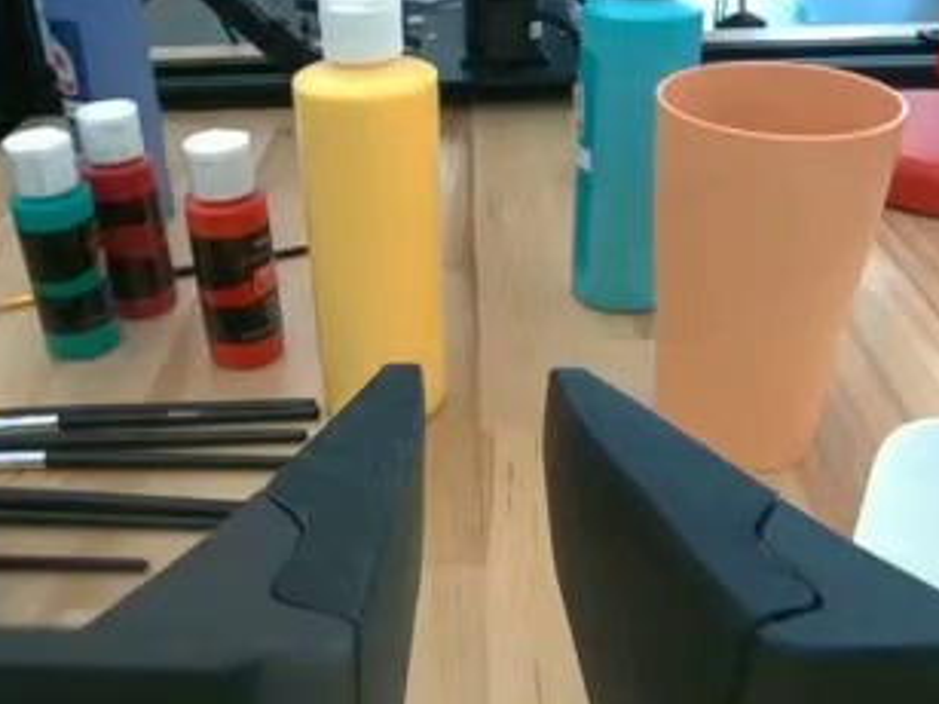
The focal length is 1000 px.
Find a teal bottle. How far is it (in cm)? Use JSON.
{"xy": [50, 194], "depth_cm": 40.9}
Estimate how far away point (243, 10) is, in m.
0.709
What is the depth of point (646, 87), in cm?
40.0
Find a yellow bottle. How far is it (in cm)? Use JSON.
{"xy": [368, 90], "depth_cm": 32.1}
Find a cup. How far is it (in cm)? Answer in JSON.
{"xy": [741, 224], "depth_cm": 30.5}
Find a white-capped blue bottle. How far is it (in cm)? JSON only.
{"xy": [640, 26], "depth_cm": 39.0}
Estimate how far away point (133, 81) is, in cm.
52.3
